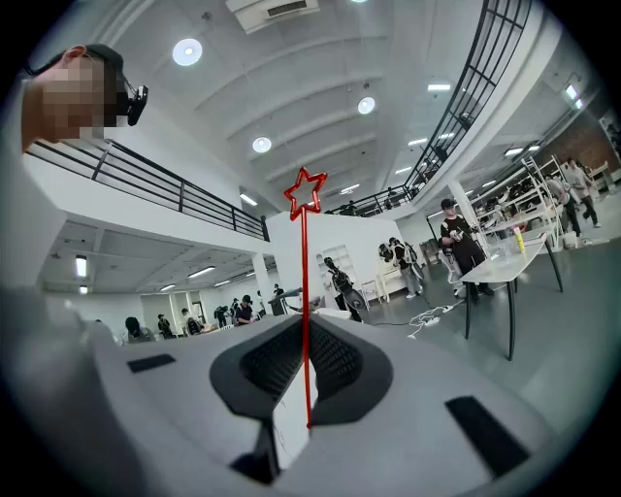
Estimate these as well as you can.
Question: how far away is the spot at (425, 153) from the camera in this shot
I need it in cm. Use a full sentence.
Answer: In this image, the depth of the spot at (425, 153) is roughly 355.3 centimetres.

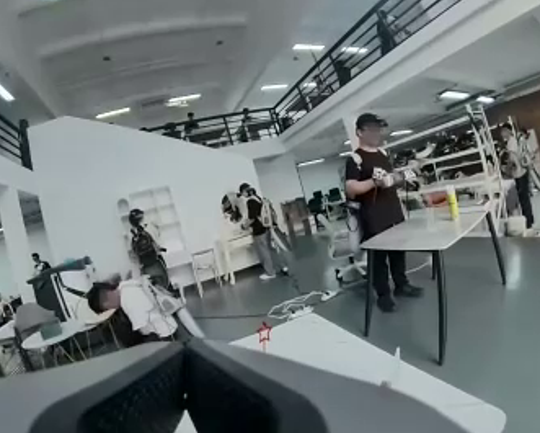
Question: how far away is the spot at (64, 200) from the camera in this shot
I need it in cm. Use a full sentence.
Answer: In this image, the depth of the spot at (64, 200) is roughly 309.7 centimetres.

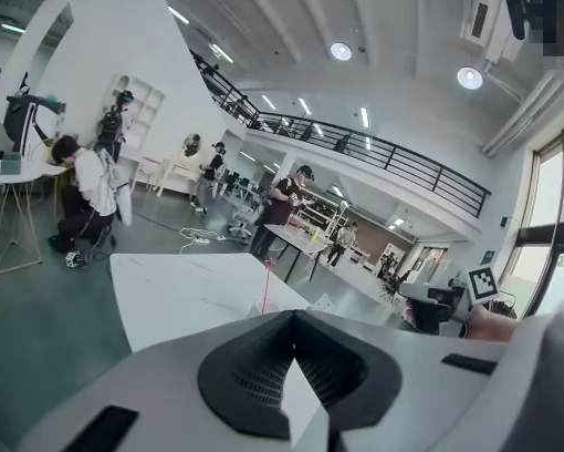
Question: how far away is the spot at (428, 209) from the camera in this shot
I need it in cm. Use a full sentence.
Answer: In this image, the depth of the spot at (428, 209) is roughly 285.0 centimetres.

